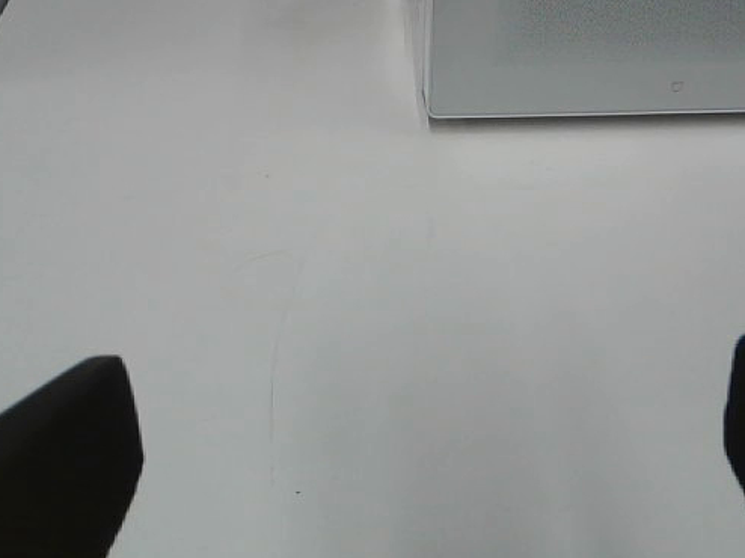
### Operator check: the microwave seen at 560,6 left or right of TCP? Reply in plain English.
The answer is right.

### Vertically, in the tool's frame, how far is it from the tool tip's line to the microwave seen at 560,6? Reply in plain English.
It's 0.036 m up.

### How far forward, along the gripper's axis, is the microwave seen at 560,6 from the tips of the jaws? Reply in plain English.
Looks like 0.396 m.

